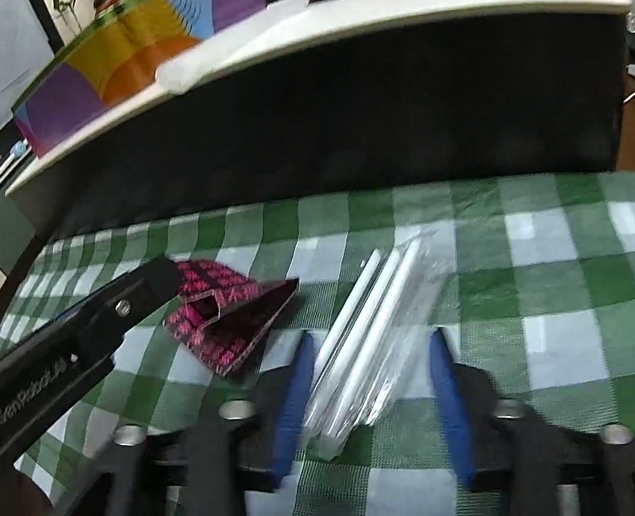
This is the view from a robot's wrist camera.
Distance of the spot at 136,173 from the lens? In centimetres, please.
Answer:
24.9 cm.
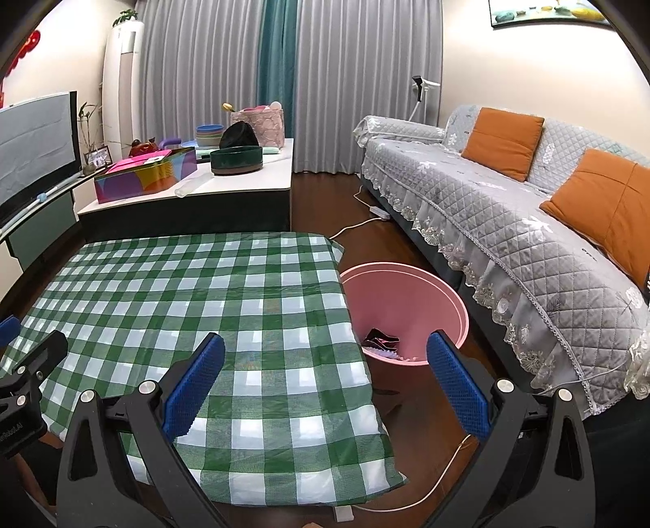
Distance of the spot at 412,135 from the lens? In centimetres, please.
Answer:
162.6 cm.
